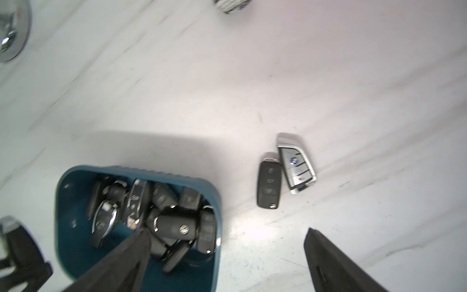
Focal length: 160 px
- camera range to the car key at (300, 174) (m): 0.23
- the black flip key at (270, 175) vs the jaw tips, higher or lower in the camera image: higher
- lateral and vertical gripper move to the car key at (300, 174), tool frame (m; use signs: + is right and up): [0.10, -0.05]
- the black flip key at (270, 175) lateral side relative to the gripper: right
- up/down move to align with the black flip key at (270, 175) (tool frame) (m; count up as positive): -0.05
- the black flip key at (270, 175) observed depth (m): 0.23
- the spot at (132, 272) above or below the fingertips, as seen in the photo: below
